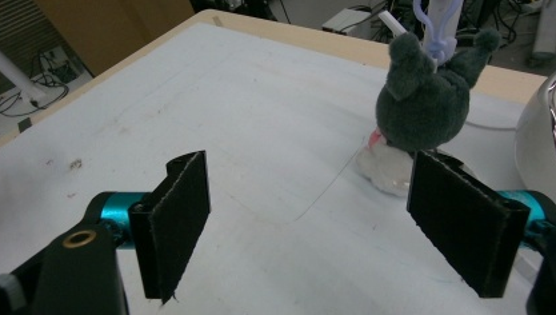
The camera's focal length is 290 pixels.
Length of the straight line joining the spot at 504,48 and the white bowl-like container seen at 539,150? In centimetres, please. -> 149.9 centimetres.
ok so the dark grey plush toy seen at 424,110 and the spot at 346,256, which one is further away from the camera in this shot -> The spot at 346,256.
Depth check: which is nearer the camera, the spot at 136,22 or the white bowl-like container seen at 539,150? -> The white bowl-like container seen at 539,150.
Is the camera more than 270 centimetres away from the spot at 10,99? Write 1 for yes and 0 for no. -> 0
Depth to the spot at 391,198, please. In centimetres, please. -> 24.7 centimetres.
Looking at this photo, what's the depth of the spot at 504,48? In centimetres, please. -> 129.2 centimetres.
